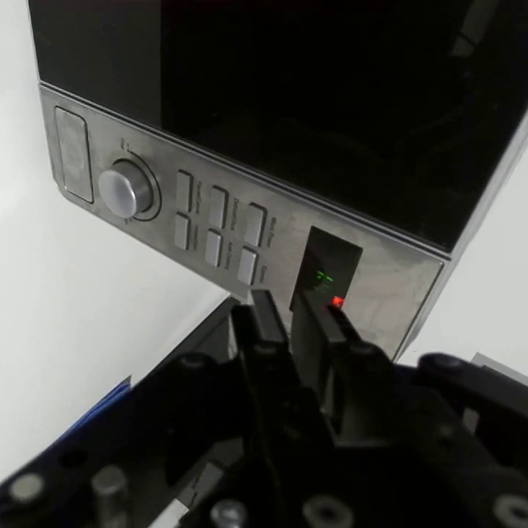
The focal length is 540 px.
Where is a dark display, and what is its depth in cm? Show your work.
Pixel: (329, 260)
Opposite edges: (300, 268), (351, 282)
Span in pixels = √((351 - 300)² + (282 - 268)²) = 53 px
Actual span ≈ 2.3 cm
Distance = focal length · actual span / span in pixels = 540 · 2.3 / 53 = 23.4 cm
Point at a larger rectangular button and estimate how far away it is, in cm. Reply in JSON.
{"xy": [72, 155], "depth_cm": 30.9}
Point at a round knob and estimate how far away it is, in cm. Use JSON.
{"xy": [127, 190], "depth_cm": 27.5}
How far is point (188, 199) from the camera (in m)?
0.263
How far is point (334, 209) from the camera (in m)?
0.212
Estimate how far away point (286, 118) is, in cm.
20.4
